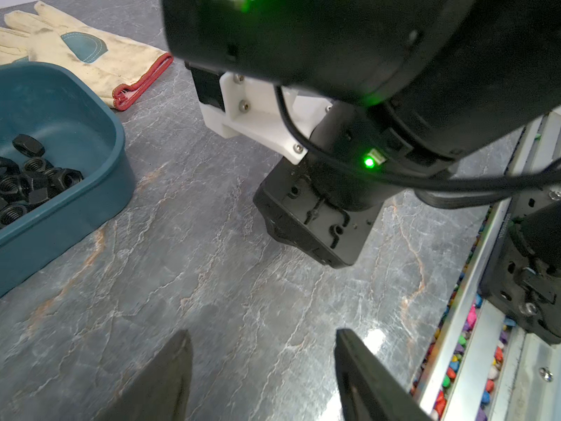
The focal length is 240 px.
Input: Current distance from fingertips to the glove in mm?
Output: 376 mm
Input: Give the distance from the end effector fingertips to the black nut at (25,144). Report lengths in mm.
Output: 289 mm
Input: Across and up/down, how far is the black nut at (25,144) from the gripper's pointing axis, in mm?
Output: Left by 231 mm, up by 35 mm
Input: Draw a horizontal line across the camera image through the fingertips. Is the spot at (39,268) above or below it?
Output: Above
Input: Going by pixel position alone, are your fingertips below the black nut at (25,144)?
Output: Yes
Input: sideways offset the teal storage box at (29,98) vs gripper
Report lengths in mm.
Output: Left by 226 mm
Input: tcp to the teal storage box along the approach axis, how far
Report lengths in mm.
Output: 189 mm
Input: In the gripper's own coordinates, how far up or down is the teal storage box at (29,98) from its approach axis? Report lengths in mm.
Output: Up by 73 mm
